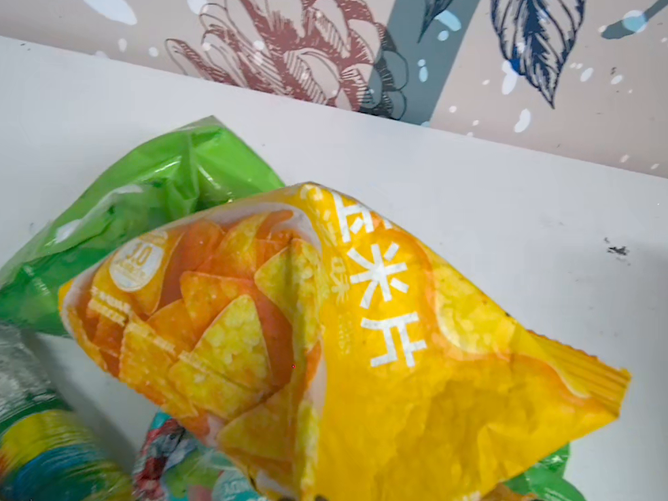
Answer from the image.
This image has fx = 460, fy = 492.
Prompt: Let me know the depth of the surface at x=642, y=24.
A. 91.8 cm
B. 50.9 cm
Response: B

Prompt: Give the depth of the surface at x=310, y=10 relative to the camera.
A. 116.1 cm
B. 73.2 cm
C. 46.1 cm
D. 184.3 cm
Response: C

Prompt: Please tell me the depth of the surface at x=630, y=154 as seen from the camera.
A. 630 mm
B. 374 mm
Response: A

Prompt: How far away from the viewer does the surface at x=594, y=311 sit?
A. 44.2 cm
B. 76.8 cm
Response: A

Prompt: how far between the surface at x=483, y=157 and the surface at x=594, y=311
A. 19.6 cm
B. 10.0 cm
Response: A

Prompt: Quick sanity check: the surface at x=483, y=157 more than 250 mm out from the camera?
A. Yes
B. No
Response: A

